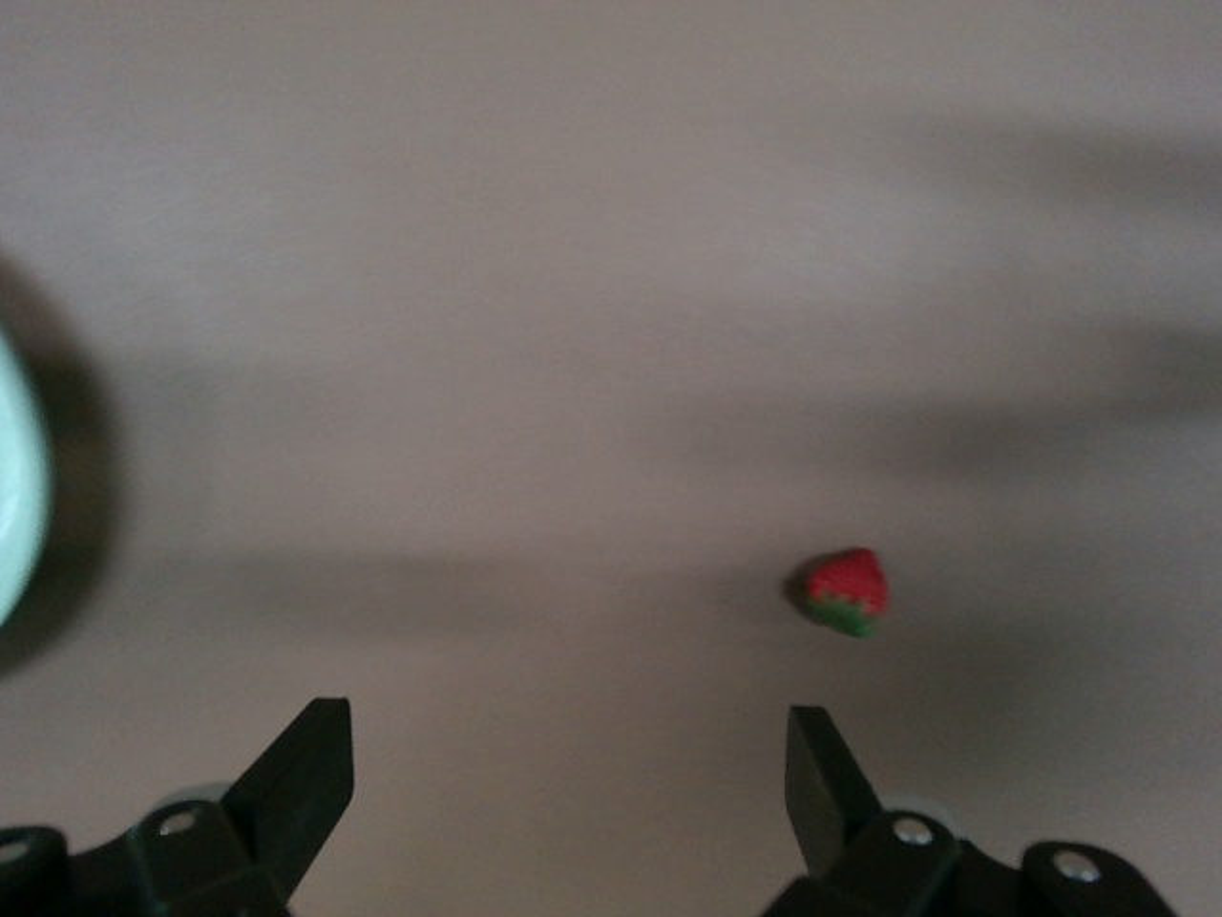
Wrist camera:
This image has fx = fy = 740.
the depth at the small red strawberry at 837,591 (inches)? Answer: 11.9 inches.
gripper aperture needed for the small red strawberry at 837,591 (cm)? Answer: 4.1 centimetres.
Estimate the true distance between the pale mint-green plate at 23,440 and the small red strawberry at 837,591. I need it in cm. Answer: 30.5 centimetres.
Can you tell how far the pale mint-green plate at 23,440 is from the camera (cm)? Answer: 25.4 centimetres.
